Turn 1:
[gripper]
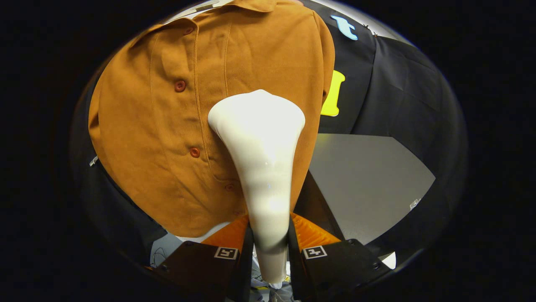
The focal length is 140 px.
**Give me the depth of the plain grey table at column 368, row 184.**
20.2 centimeters

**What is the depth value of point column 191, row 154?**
15.9 centimeters

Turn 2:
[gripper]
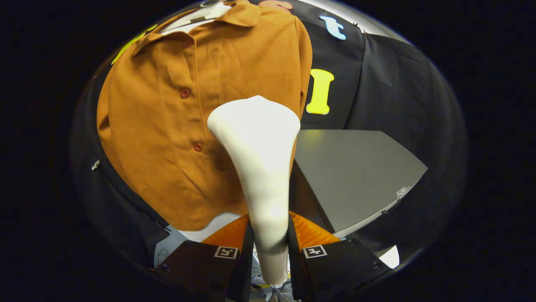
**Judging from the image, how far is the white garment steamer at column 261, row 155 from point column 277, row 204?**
5.0 centimeters

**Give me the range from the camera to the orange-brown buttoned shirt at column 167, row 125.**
16.2 centimeters

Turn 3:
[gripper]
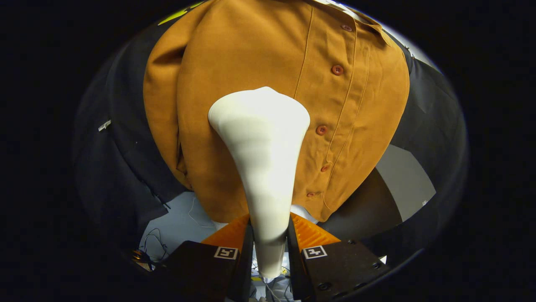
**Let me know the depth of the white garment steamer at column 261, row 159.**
11.7 centimeters

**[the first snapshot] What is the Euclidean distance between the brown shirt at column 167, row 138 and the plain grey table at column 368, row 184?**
33.0 centimeters

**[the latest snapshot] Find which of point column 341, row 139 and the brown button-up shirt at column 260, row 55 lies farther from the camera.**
point column 341, row 139

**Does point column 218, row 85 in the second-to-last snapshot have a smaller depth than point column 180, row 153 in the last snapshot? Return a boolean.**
true

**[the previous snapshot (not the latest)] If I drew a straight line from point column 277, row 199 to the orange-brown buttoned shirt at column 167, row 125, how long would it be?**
19.8 centimeters

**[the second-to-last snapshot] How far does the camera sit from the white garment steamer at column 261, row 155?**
11.4 centimeters

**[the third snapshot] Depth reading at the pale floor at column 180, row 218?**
91.4 centimeters

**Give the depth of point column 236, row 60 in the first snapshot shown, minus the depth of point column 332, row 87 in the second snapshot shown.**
-56.4 centimeters

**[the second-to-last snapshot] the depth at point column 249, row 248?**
7.7 centimeters

